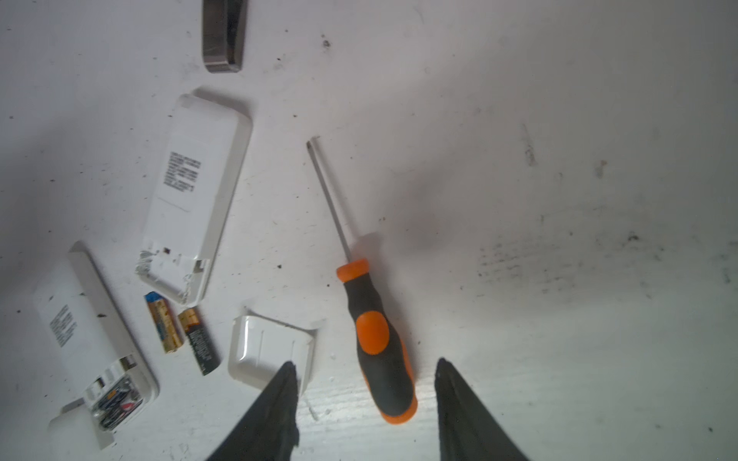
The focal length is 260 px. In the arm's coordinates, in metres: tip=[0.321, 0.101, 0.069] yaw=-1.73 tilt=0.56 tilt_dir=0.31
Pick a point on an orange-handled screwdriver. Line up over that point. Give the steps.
Orange-handled screwdriver: pixel (379, 347)
Where the gripper would land: (385, 334)
Gap right in the picture ≈ -0.002 m
Gap up in the picture ≈ -0.005 m
Picture right, in the arm's axes = (cos(yaw), sin(yaw)) = (cos(-1.73), sin(-1.73)) = (-0.159, -0.987)
Picture up, in the arm's axes = (-sin(yaw), cos(yaw)) = (0.987, -0.159)
Move = gap right × picture right + gap up × picture up = -0.002 × (-0.159, -0.987) + (-0.005) × (0.987, -0.159) = (-0.005, 0.003) m
New position = tip + move = (0.321, 0.101) + (-0.005, 0.003) = (0.316, 0.104) m
Length of the move = √((-0.005)² + 0.003²) = 0.006 m
Lined up before moving (within 0.02 m)? 0.006 < 0.02, so yes
